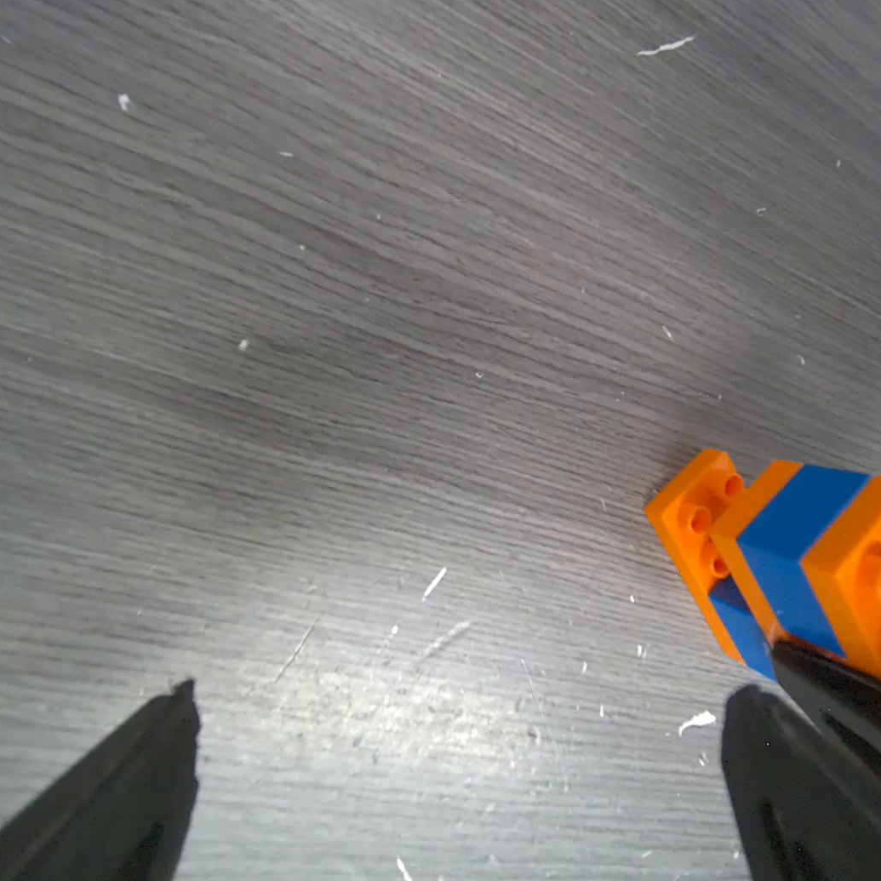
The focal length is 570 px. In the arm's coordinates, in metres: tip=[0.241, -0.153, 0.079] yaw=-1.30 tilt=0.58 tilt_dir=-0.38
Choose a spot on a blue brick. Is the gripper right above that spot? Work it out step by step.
Blue brick: at (780, 537)
Spot straight below the gripper: (358, 603)
Offset right in the picture: about 0.097 m
Offset up in the picture: about 0.019 m
Picture right, in the arm's axes = (cos(yaw), sin(yaw)) = (cos(-1.30), sin(-1.30)) = (0.267, -0.964)
Picture up, in the arm's axes = (-sin(yaw), cos(yaw)) = (0.964, 0.267)
Move = offset right * picture right + offset up * picture up = 0.097 * (0.267, -0.964) + 0.019 * (0.964, 0.267) = (0.044, -0.088) m
New position = tip + move = (0.241, -0.153) + (0.044, -0.088) = (0.285, -0.241) m
Length of the move = sqrt(0.044^2 + (-0.088)^2) = 0.098 m
Lined up (within 0.02 m)? 0.098 >= 0.02, so no
